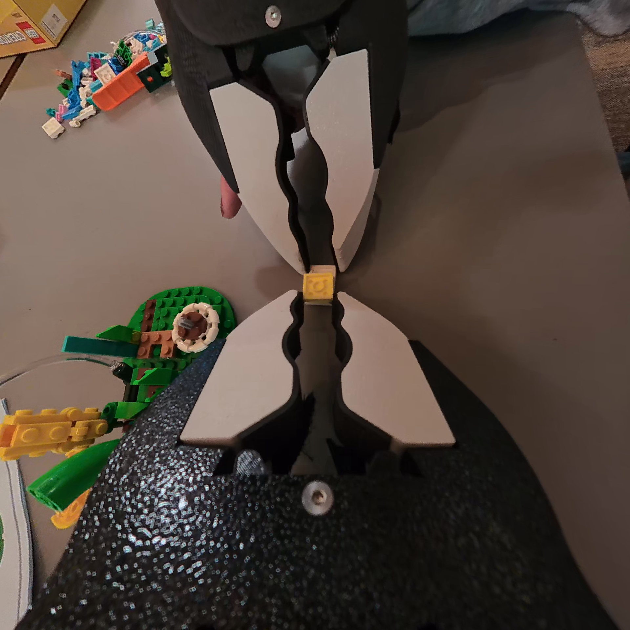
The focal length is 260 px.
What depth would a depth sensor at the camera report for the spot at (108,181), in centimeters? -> 23.2 centimetres
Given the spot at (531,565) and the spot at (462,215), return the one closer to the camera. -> the spot at (531,565)
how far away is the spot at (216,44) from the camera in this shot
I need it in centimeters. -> 10.0 centimetres
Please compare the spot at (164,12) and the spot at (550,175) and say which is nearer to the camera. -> the spot at (164,12)
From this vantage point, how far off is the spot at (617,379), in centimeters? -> 11.5 centimetres
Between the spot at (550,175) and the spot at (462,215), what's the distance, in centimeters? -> 5.2 centimetres
